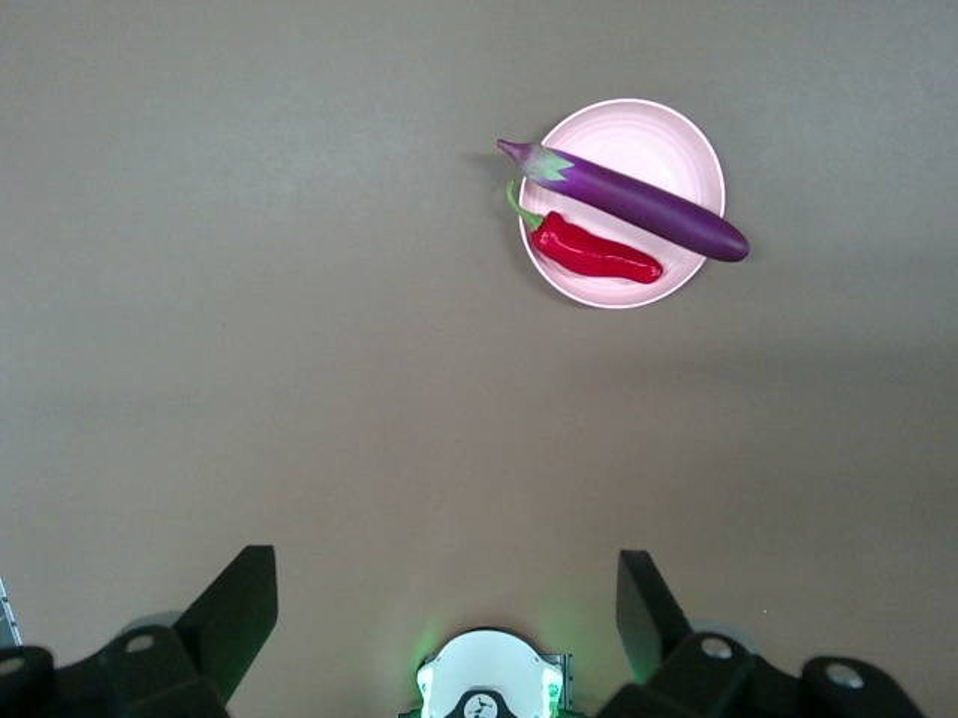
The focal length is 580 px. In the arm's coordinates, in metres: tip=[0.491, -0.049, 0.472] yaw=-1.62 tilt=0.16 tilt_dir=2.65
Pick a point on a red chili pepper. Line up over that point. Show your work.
Red chili pepper: pixel (574, 247)
Spot straight below the gripper: (505, 319)
Gap right in the image ~ 0.068 m
Gap up in the image ~ 0.076 m
Image right, in the arm's axes = (cos(yaw), sin(yaw)) = (cos(-1.62), sin(-1.62)) = (-0.049, -0.999)
Image up, in the arm's axes = (-sin(yaw), cos(yaw)) = (0.999, -0.049)
Move = gap right * image right + gap up * image up = 0.068 * (-0.049, -0.999) + 0.076 * (0.999, -0.049) = (0.073, -0.072) m
New position = tip + move = (0.491, -0.049) + (0.073, -0.072) = (0.564, -0.121) m
Length of the move = sqrt(0.073**2 + (-0.072)**2) = 0.103 m
Lined up to begin with (within 0.02 m)? 0.103 >= 0.02, so no
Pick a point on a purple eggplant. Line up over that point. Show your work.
Purple eggplant: pixel (650, 208)
Spot straight below the gripper: (505, 319)
Gap right in the image ~ 0.136 m
Gap up in the image ~ 0.112 m
Image right, in the arm's axes = (cos(yaw), sin(yaw)) = (cos(-1.62), sin(-1.62)) = (-0.049, -0.999)
Image up, in the arm's axes = (-sin(yaw), cos(yaw)) = (0.999, -0.049)
Move = gap right * image right + gap up * image up = 0.136 * (-0.049, -0.999) + 0.112 * (0.999, -0.049) = (0.105, -0.141) m
New position = tip + move = (0.491, -0.049) + (0.105, -0.141) = (0.596, -0.190) m
Length of the move = sqrt(0.105**2 + (-0.141)**2) = 0.176 m
Lined up to begin with (within 0.02 m)? 0.176 >= 0.02, so no
